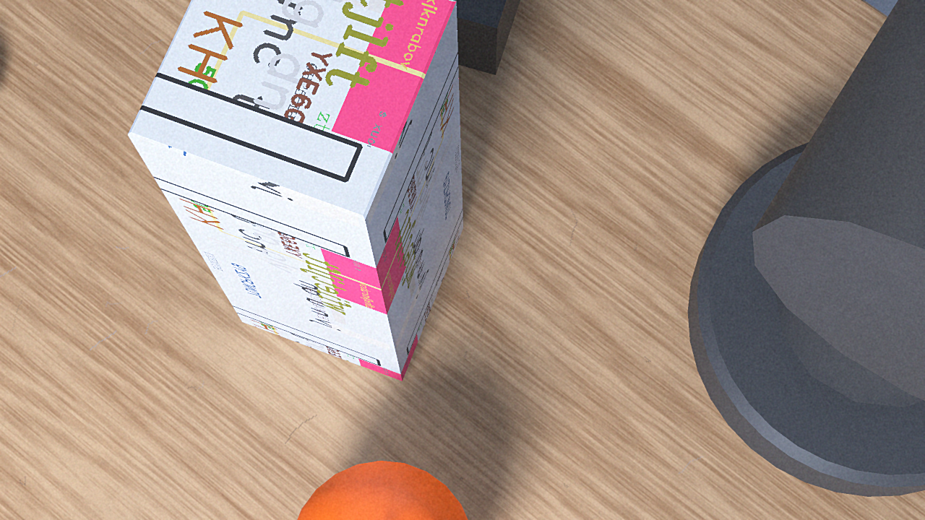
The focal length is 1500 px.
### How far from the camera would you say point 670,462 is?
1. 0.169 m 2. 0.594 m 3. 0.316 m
2

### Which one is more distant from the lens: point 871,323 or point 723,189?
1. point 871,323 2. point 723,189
2

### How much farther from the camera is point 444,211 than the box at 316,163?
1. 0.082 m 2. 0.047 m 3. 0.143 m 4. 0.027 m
3

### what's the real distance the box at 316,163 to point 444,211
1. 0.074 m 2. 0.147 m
2

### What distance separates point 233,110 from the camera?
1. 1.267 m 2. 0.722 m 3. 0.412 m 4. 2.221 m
3

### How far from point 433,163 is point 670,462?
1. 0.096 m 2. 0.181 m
2

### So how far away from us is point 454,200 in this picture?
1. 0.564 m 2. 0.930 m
1

